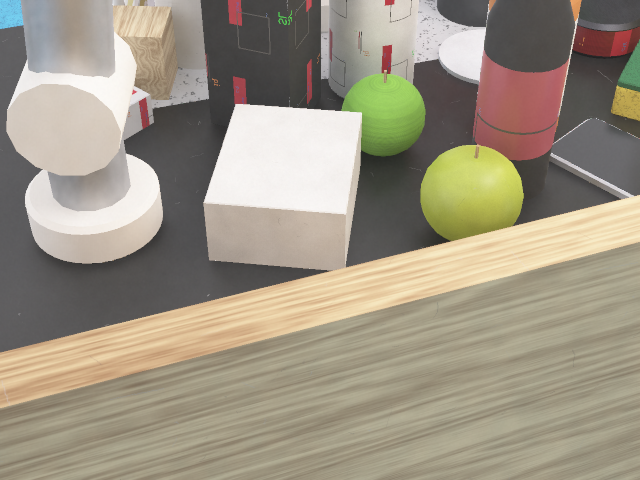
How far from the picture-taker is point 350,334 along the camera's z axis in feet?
0.97

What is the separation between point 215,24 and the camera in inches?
30.47

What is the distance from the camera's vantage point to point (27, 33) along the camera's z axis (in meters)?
0.62

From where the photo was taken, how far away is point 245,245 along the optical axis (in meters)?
0.70

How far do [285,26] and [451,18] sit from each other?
26.8 centimetres

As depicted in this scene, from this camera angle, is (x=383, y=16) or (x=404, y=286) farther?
(x=383, y=16)

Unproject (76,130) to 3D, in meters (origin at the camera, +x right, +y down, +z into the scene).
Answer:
(-0.155, -0.070, 0.642)

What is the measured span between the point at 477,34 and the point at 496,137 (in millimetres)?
241

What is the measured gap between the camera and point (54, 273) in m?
0.71

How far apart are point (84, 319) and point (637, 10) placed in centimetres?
57.0

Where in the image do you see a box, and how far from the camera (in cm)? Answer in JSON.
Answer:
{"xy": [284, 187], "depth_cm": 69.2}

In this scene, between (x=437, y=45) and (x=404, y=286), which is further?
(x=437, y=45)

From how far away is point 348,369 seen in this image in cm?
30.7

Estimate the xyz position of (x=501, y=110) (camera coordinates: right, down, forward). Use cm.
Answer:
(12.9, -9.2, 71.6)

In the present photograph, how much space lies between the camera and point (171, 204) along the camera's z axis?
76.3 centimetres

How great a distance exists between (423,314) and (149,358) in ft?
0.27

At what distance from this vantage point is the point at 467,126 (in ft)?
2.75
